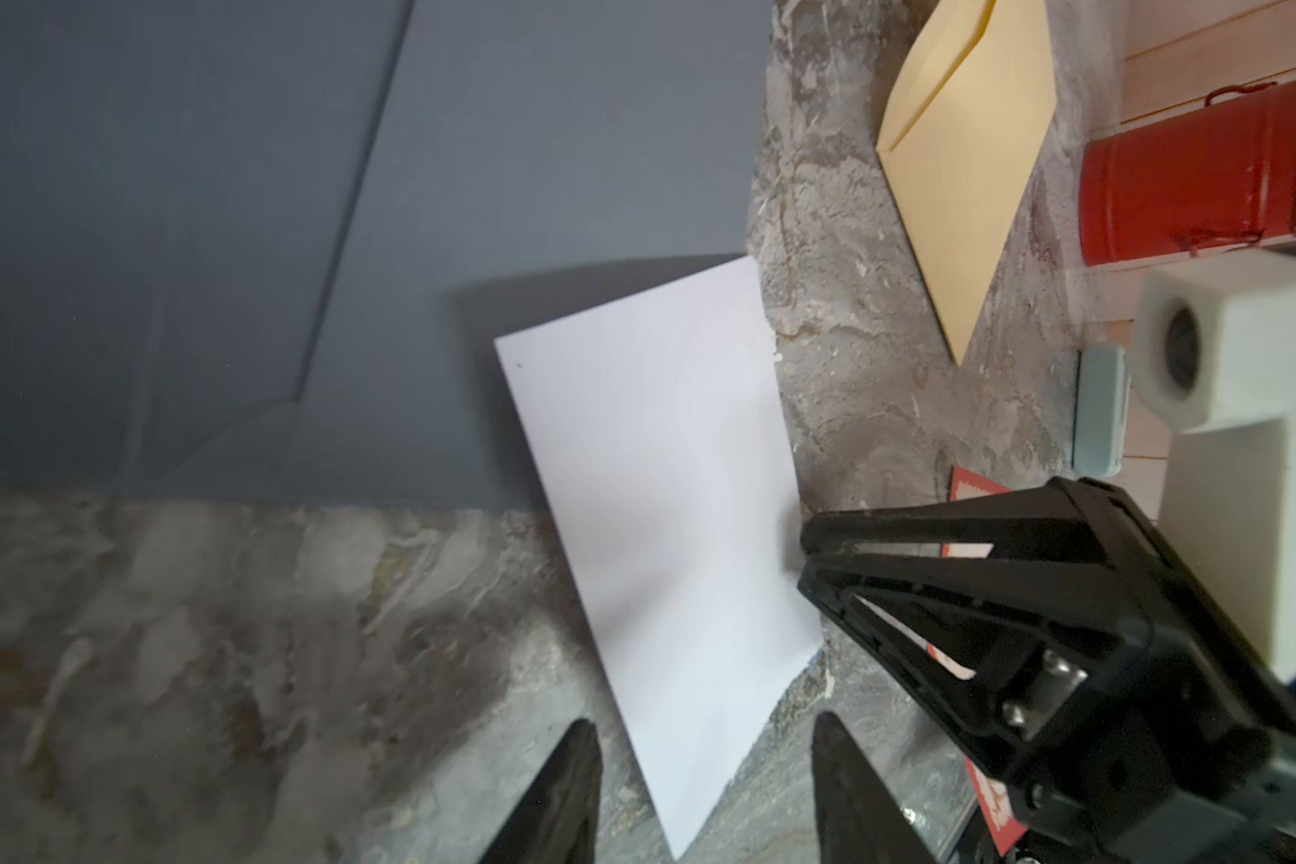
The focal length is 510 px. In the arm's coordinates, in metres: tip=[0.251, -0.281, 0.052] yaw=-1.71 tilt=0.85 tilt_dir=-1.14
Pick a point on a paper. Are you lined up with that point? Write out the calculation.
Paper: at (643, 382)
Spot straight below the gripper: (606, 671)
Error right in the image ~ 0.008 m
Error up in the image ~ 0.064 m
Image right, in the arm's axes = (cos(yaw), sin(yaw)) = (cos(-1.71), sin(-1.71)) = (-0.139, -0.990)
Image up, in the arm's axes = (-sin(yaw), cos(yaw)) = (0.990, -0.139)
Move = error right * image right + error up * image up = 0.008 * (-0.139, -0.990) + 0.064 * (0.990, -0.139) = (0.062, -0.017) m
Target = tip + move = (0.251, -0.281) + (0.062, -0.017) = (0.313, -0.298) m
Length of the move = sqrt(0.062**2 + (-0.017)**2) = 0.064 m
Lined up (within 0.02 m)? 0.064 >= 0.02, so no
